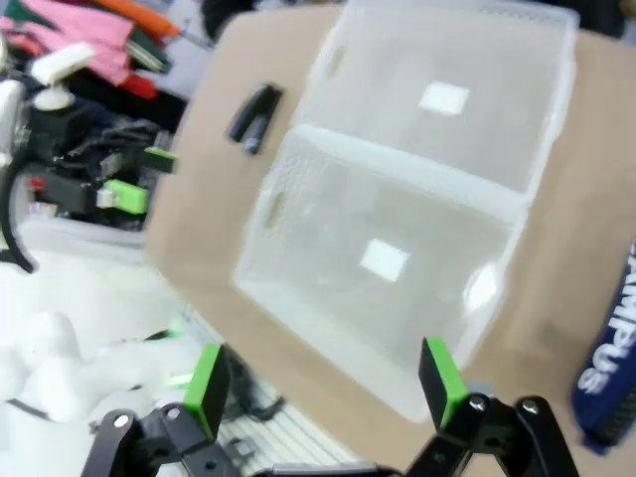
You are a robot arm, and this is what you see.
**Question:** Is the spot at (38,438) nearer to the point the photo was taken from than the spot at (199,137)?
[A] No
[B] Yes
**Answer:** [A] No

**Question:** Is the spot at (542,155) nearer to the point the photo was taken from than the spot at (102,103)?
[A] No
[B] Yes
**Answer:** [B] Yes

**Question:** Is the spot at (410,90) nearer to the point the photo was taken from than the pouch located at (611,348)?
[A] Yes
[B] No
**Answer:** [B] No

**Question:** Is the spot at (165,249) nearer to the point the photo was taken from than the spot at (74,257)?
[A] No
[B] Yes
**Answer:** [B] Yes

